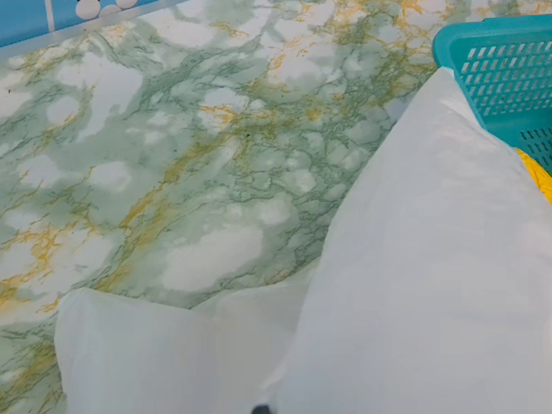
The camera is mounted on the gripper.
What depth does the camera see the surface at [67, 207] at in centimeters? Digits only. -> 35.7
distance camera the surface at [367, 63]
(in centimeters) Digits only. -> 47.4
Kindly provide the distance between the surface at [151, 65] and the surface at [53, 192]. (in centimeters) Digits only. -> 14.2
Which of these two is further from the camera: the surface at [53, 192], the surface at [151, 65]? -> surface at [151, 65]
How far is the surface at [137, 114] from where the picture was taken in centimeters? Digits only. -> 40.0
